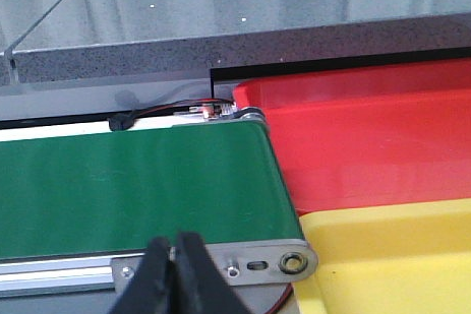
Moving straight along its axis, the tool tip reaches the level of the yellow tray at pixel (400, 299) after 7 inches.
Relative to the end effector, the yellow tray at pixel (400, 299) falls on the right.
